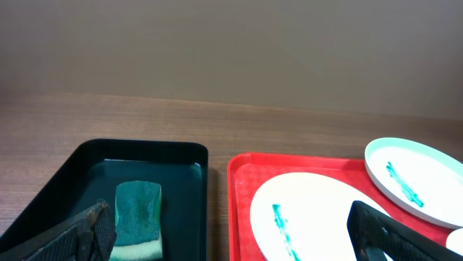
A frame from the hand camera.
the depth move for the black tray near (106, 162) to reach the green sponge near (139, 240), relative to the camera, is closer
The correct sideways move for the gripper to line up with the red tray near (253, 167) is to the right.
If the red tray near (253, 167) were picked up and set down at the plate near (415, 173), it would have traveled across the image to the right.
